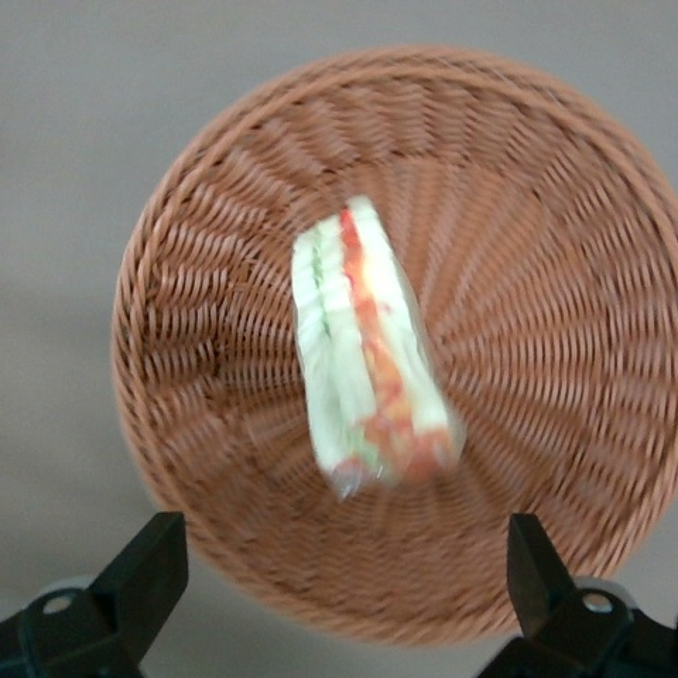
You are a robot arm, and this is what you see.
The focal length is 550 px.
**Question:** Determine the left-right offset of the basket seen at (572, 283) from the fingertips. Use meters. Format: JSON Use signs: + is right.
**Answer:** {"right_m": 0.111}

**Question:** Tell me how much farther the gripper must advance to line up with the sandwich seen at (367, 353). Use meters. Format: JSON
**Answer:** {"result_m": 0.052}

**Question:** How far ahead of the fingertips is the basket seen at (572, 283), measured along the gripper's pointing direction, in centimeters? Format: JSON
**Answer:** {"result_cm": 14.5}

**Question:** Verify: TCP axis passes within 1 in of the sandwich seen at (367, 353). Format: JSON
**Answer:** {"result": false}

